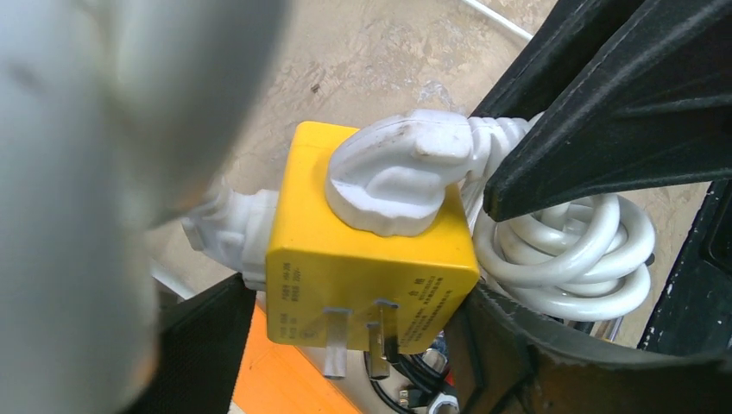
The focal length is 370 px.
Q1. What's the distance from my viewpoint to the spot at pixel <708, 342>? Give it in centimetres. Format: JSON
A1. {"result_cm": 32.4}

Q2. What's the distance from my viewpoint to the spot at pixel <363, 114>? Give it in centimetres. Format: JSON
A2. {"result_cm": 35.6}

Q3. What's the distance from my viewpoint to the spot at pixel <582, 47>? Give it in centimetres. Format: JSON
A3. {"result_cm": 9.1}

Q4. What's the distance from my viewpoint to the spot at pixel <382, 59>? Give it in centimetres. Format: JSON
A4. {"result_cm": 37.4}

Q5. What's the distance from my viewpoint to the spot at pixel <711, 203>? Give it in centimetres. Format: JSON
A5. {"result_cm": 36.0}

Q6. What's the distance from my viewpoint to the spot at pixel <451, 255>? Give it in centimetres. Format: JSON
A6. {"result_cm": 9.7}

